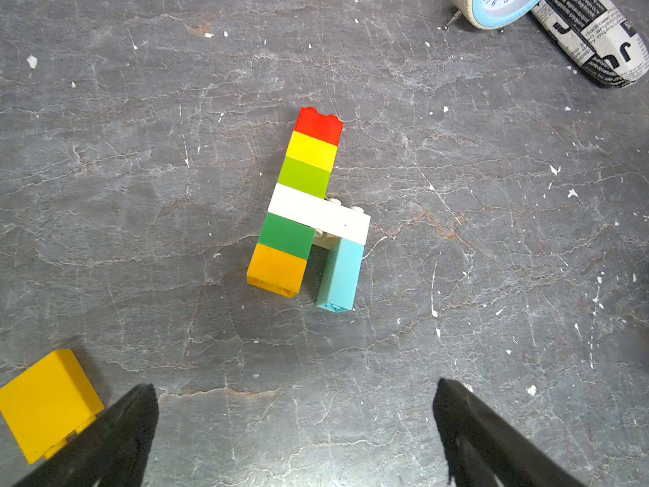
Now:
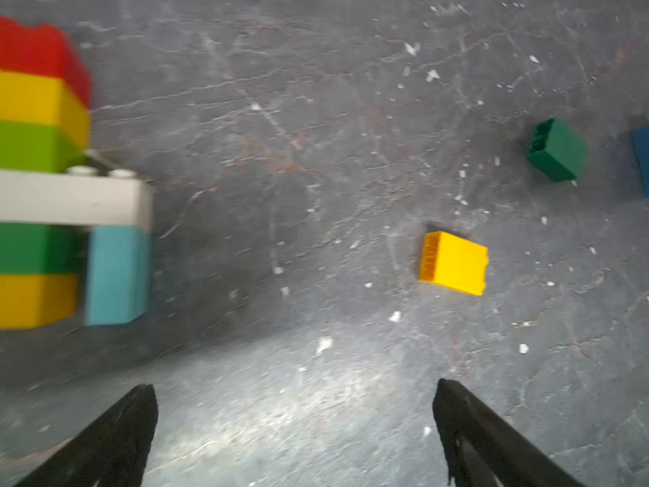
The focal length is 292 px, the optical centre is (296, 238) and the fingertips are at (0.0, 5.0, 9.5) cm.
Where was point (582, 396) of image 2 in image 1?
out of view
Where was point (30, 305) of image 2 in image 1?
[298, 277]
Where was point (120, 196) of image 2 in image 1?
[359, 224]
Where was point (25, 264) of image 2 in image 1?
[301, 251]
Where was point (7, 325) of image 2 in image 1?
[281, 286]
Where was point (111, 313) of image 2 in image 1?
[341, 300]
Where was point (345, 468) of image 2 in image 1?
out of view
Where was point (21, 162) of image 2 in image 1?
[309, 188]
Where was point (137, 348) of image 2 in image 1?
[326, 339]
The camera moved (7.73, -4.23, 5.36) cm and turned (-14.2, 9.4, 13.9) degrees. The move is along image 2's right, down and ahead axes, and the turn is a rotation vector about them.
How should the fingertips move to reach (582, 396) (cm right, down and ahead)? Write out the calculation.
In image 1: out of view, so can't triangulate
Depth: about 22.9 cm
Right of the camera: about 22.6 cm
Down from the camera: about 11.7 cm
Offset = (right, down, depth) - fingertips = (22.6, 11.7, 22.9) - (0.0, 5.0, 9.5) = (22.6, 6.7, 13.4) cm
Between the fingers? no
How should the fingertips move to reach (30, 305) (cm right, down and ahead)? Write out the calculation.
In image 1: (298, 277)
Lens distortion: small
With the camera's turn undone = (298, 277) rotated by (14.2, -9.4, -13.9) degrees = (251, 209)
Parallax in x = 251 - 30 = 221 px
Pixels from centre = 251 - 296 = -45 px
Depth = (focal length * move right - pixels from centre * move ahead) / parallax = (292 * 7.73 - (-45) * 5.36) / 221 = (2257.16 - (-241.2)) / 221 = 2498.36 / 221 = 11.3 cm
Right of the camera: about -10.3 cm
Down from the camera: about 2.4 cm
Offset = (right, down, depth) - fingertips = (-10.3, 2.4, 11.3) - (0.0, 5.0, 9.5) = (-10.3, -2.6, 1.8) cm
Between the fingers? no
